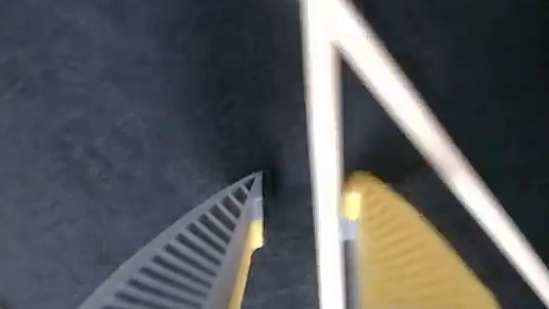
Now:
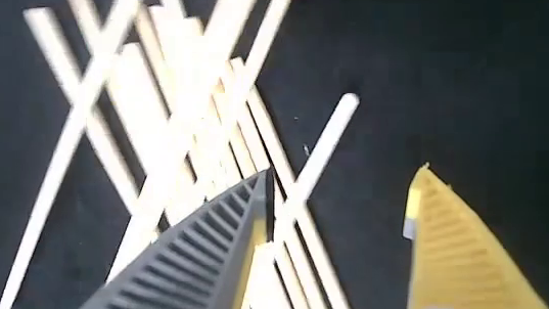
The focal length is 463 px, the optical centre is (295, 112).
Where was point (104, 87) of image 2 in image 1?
out of view
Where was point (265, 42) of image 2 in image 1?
out of view
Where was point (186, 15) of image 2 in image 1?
out of view
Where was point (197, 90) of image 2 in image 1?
out of view
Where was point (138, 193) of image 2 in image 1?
out of view
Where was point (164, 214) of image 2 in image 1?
out of view
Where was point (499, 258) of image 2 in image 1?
on the gripper
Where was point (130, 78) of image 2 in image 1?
out of view
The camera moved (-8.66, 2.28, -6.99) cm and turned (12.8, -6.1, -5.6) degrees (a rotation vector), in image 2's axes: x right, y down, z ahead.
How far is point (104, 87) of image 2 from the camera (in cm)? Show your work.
Same point in image 1: out of view, so can't triangulate
Depth by eye ≈ 18.8 cm
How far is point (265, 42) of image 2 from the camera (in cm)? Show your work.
Same point in image 1: out of view, so can't triangulate
Depth by eye ≈ 17.6 cm
